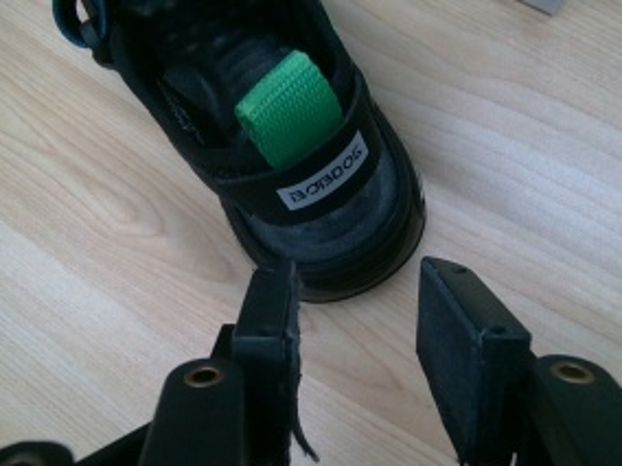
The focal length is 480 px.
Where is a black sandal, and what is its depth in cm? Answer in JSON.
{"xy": [224, 64], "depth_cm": 18.5}
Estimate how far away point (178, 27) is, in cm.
19.1
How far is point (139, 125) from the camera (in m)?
0.21
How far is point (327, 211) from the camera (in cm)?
12.6
